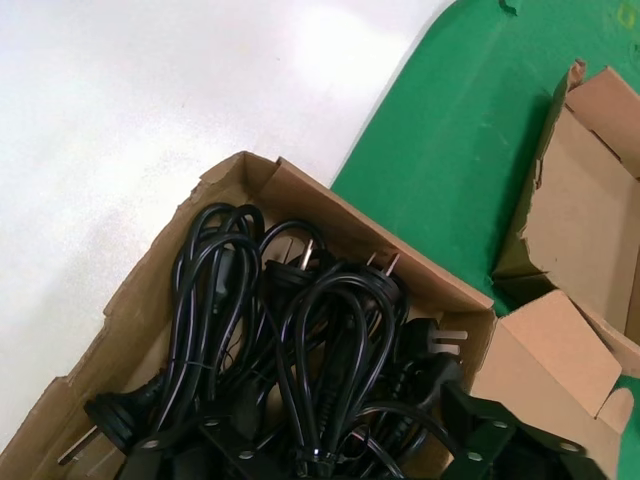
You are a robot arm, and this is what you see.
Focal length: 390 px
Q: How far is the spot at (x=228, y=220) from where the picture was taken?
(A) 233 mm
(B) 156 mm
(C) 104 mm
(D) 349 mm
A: A
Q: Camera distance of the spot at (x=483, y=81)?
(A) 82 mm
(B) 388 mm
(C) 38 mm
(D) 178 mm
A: B
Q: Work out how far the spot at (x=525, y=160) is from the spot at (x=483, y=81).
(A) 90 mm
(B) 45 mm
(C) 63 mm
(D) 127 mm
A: A
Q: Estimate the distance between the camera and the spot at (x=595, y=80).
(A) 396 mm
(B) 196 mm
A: A
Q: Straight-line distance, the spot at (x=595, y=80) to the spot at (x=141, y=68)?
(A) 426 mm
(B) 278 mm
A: A
